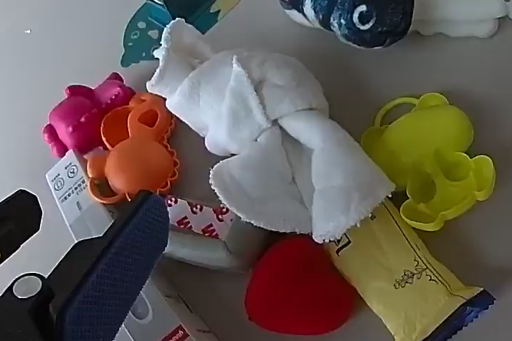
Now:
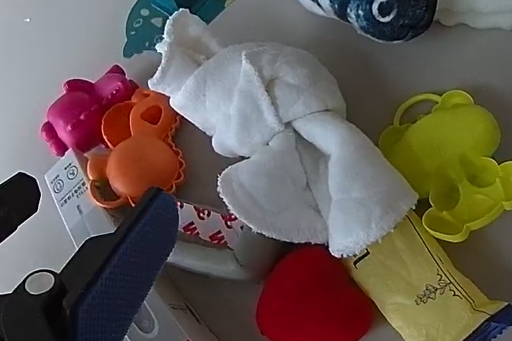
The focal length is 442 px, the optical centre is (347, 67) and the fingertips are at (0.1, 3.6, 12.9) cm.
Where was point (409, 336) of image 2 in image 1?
[388, 319]
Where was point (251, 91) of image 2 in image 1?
[241, 91]
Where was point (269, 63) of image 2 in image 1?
[258, 66]
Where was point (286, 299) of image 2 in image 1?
[273, 286]
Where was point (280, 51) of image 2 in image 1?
[268, 56]
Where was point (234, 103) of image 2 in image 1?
[226, 102]
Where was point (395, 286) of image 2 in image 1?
[375, 272]
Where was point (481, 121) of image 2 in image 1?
[455, 120]
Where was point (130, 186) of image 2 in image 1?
[127, 183]
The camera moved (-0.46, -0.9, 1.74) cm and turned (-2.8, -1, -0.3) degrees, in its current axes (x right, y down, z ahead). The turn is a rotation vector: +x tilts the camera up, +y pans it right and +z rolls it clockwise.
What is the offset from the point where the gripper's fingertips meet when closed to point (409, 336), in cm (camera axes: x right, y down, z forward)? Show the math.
Same point in image 1: (388, 319)
Lens distortion: too large to triangulate
Estimated depth ≈ 15.0 cm
Right of the camera ≈ 2.4 cm
Down from the camera ≈ 10.7 cm
From the fingertips = (right, down, depth) - fingertips = (2.4, 10.7, 15.0) - (0.1, 3.6, 12.9) = (2.3, 7.1, 2.1) cm
Between the fingers? no
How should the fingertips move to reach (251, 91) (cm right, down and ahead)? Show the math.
Same point in image 1: (241, 91)
Lens distortion: small
Without the rotation = (241, 91) rotated by (2.8, 1, 0.3) degrees = (249, 69)
Disparity in y = 69 - 91 = -22 px
Pixels from centre = 69 - 67 = 2 px
Depth = (focal length · move down - pixels from centre · move ahead) / disparity = (442 · (-0.9) - 2 · 1.74) / (-22) = (-397.8 - 3.48) / (-22) = -401.28 / (-22) = 18.2 cm
Right of the camera = (x - centre x) · depth / focal length = (251 - 347) · 18.2 / 442 = -4.0 cm
Down from the camera = (y - centre y) · depth / focal length = (91 - 67) · 18.2 / 442 = 1.0 cm
From the fingertips = (right, down, depth) - fingertips = (-4.0, 1.0, 18.2) - (0.1, 3.6, 12.9) = (-4.1, -2.6, 5.3) cm
Between the fingers? no
